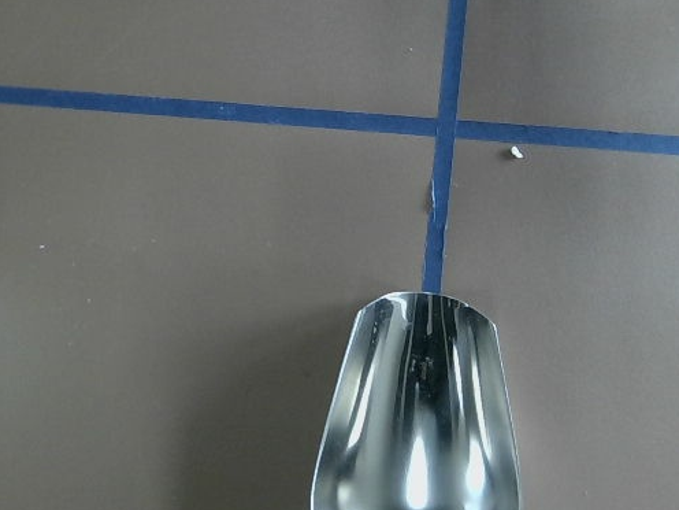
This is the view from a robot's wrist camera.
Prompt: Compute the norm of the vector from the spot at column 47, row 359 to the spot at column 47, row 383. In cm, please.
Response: 1.3 cm.

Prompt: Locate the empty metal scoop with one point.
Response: column 416, row 462

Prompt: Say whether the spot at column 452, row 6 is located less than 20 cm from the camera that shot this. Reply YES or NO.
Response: NO.

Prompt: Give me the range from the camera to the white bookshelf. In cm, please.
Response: Not visible.

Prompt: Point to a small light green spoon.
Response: No small light green spoon in view.

